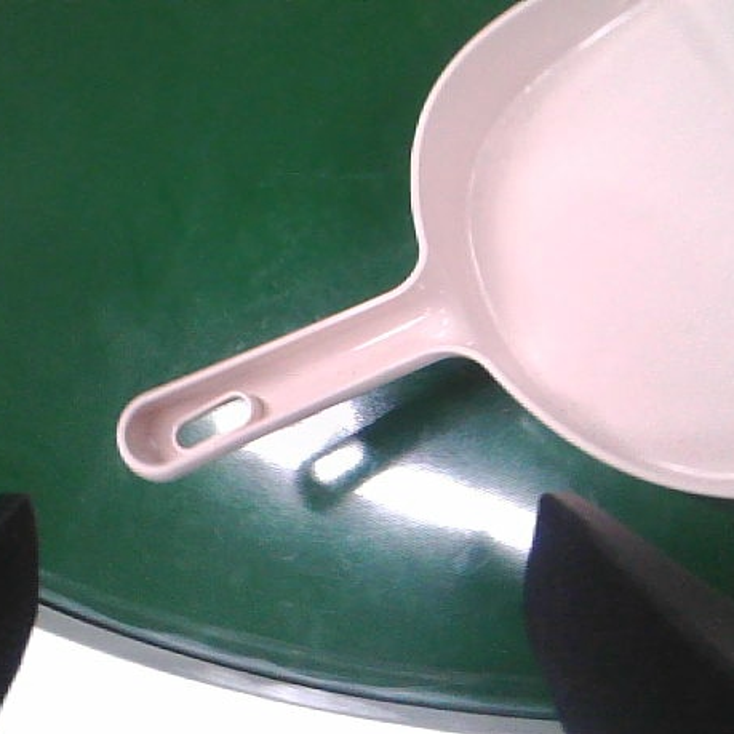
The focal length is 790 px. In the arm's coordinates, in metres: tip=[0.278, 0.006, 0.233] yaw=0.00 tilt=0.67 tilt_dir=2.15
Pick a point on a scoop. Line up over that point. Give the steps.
Scoop: at (619, 167)
Where the gripper would land: (489, 510)
Error right in the image ≈ 0.056 m
Error up in the image ≈ 0.140 m
Image right, in the arm's axes = (cos(yaw), sin(yaw)) = (cos(0.00), sin(0.00)) = (1.000, 0.000)
Image up, in the arm's axes = (-sin(yaw), cos(yaw)) = (0.000, 1.000)
Move = error right · image right + error up · image up = 0.056 · (1.000, 0.000) + 0.140 · (0.000, 1.000) = (0.056, 0.140) m
Target = tip + move = (0.278, 0.006) + (0.056, 0.140) = (0.334, 0.146) m
Length of the move = √(0.056² + 0.140²) = 0.151 m
Lined up to begin with (within 0.02 m)? 0.151 ≥ 0.02, so no
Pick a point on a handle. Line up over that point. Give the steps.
Handle: at (363, 347)
Where the gripper would land: (489, 510)
Error right in the image ≈ -0.031 m
Error up in the image ≈ 0.056 m
Image right, in the arm's axes = (cos(yaw), sin(yaw)) = (cos(0.00), sin(0.00)) = (1.000, 0.000)
Image up, in the arm's axes = (-sin(yaw), cos(yaw)) = (0.000, 1.000)
Move = error right · image right + error up · image up = -0.031 · (1.000, 0.000) + 0.056 · (0.000, 1.000) = (-0.031, 0.056) m
Target = tip + move = (0.278, 0.006) + (-0.031, 0.056) = (0.247, 0.062) m
Length of the move = √((-0.031)² + 0.056²) = 0.064 m
Lined up to begin with (within 0.02 m)? 0.064 ≥ 0.02, so no
